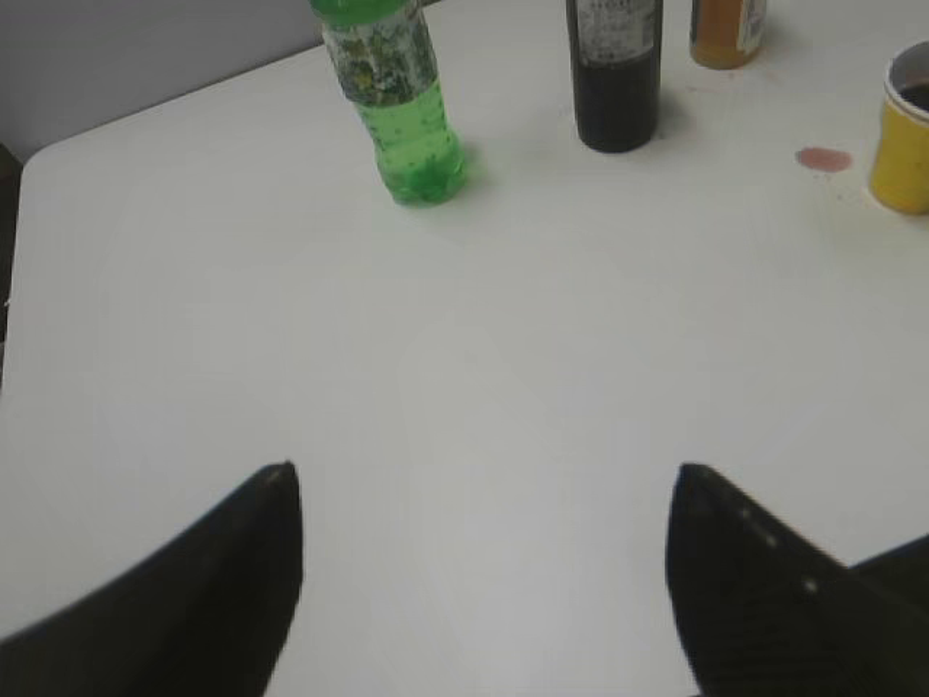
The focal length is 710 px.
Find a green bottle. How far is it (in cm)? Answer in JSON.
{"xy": [379, 42], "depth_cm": 36.8}
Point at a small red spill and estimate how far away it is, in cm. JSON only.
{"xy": [817, 159], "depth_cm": 43.2}
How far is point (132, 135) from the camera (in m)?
0.562
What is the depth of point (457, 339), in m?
0.406
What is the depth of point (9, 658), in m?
0.064
